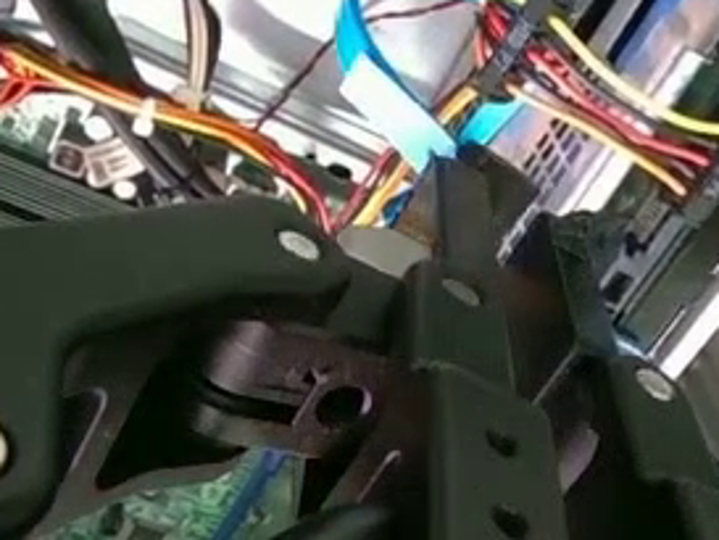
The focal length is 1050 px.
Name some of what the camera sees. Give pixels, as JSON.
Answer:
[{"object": "looped blue cable", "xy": [409, 11]}]

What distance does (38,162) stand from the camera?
355 mm

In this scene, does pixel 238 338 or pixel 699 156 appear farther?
pixel 699 156

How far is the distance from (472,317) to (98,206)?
0.259 meters

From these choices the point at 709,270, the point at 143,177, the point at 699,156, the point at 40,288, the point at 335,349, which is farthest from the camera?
the point at 143,177

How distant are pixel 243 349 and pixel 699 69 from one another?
14.2cm

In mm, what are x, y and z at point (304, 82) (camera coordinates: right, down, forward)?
(-19, -64, 365)

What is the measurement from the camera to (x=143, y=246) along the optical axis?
0.100 m

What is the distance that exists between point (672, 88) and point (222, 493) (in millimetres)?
288

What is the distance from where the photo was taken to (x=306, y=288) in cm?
10.7

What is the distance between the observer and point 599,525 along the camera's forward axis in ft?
0.359

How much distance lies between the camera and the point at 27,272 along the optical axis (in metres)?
0.088

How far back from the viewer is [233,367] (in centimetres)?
10.7

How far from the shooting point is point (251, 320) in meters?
0.105

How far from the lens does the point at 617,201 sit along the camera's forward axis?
0.742 feet

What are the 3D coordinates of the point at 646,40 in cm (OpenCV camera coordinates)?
(6.5, -5.2, 23.3)

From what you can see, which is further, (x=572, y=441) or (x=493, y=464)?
(x=572, y=441)
